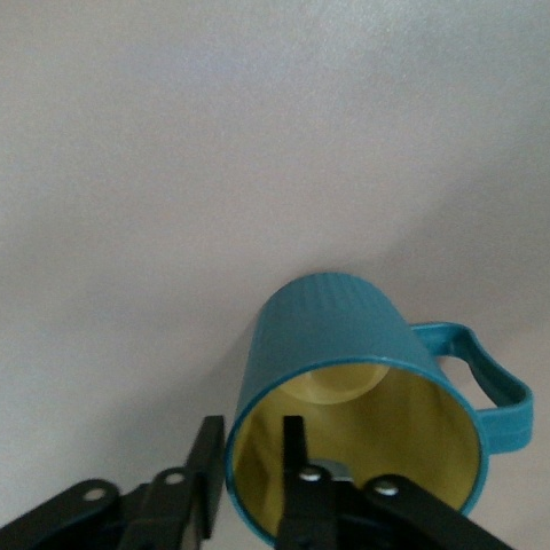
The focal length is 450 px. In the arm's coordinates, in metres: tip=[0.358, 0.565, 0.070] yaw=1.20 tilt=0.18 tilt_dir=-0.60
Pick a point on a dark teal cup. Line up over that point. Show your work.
Dark teal cup: at (335, 360)
Going straight down, the gripper lands at: (254, 438)
Gap right in the image ≈ 0.026 m
Gap up in the image ≈ 0.046 m
Image right, in the arm's axes = (cos(yaw), sin(yaw)) = (cos(1.20), sin(1.20)) = (0.362, 0.932)
Image up, in the arm's axes = (-sin(yaw), cos(yaw)) = (-0.932, 0.362)
Move = gap right × image right + gap up × image up = 0.026 × (0.362, 0.932) + 0.046 × (-0.932, 0.362) = (-0.033, 0.041) m
New position = tip + move = (0.358, 0.565) + (-0.033, 0.041) = (0.325, 0.606) m
Length of the move = √((-0.033)² + 0.041²) = 0.053 m
Lined up already (within 0.02 m)? 0.053 ≥ 0.02, so no
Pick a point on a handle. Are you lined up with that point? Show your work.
Handle: at (508, 423)
Going straight down, the gripper lands at: (254, 438)
Gap right in the image ≈ 0.083 m
Gap up in the image ≈ 0.017 m
Image right, in the arm's axes = (cos(yaw), sin(yaw)) = (cos(1.20), sin(1.20)) = (0.362, 0.932)
Image up, in the arm's axes = (-sin(yaw), cos(yaw)) = (-0.932, 0.362)
Move = gap right × image right + gap up × image up = 0.083 × (0.362, 0.932) + 0.017 × (-0.932, 0.362) = (0.014, 0.084) m
New position = tip + move = (0.358, 0.565) + (0.014, 0.084) = (0.372, 0.649) m
Length of the move = √(0.014² + 0.084²) = 0.085 m
Lined up (within 0.02 m)? 0.085 ≥ 0.02, so no
